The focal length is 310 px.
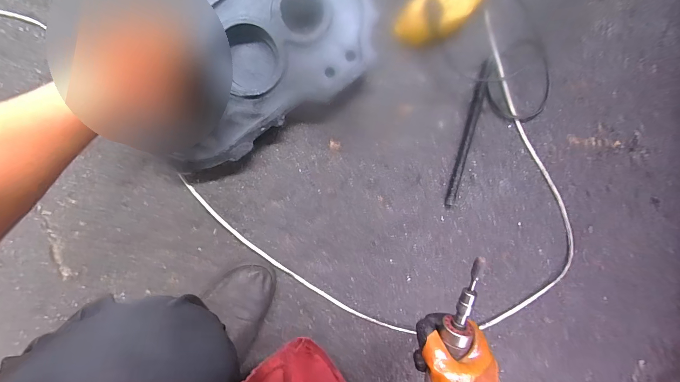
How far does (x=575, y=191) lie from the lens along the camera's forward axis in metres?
0.572

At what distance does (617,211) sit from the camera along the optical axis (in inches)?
22.65

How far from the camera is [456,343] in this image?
0.370 metres

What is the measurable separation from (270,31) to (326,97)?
0.426 feet

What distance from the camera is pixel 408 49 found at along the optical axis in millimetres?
506

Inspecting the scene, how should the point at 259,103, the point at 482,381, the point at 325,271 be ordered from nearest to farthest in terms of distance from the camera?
the point at 482,381 → the point at 259,103 → the point at 325,271

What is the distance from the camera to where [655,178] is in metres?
0.589

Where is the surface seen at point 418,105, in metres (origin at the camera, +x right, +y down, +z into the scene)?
(0.132, -0.144, 0.526)

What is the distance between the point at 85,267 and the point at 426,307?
1.889 feet

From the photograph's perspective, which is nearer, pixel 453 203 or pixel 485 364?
pixel 485 364

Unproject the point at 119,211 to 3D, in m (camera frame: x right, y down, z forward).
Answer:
(-0.357, 0.034, 0.507)

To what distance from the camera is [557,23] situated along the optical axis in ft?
1.784

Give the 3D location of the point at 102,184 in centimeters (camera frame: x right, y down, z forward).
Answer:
(-38.4, -1.0, 50.5)

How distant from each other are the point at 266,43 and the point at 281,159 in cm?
17.9

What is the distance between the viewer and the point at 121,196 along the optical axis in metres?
0.505

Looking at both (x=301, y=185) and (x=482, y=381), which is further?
(x=301, y=185)

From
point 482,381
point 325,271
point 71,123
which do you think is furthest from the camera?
point 325,271

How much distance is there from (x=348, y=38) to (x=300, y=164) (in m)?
0.209

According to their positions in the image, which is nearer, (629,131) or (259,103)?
(259,103)

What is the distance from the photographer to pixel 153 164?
1.635ft

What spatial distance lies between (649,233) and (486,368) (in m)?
0.479

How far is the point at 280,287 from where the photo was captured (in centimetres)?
52.4

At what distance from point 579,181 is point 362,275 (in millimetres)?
430
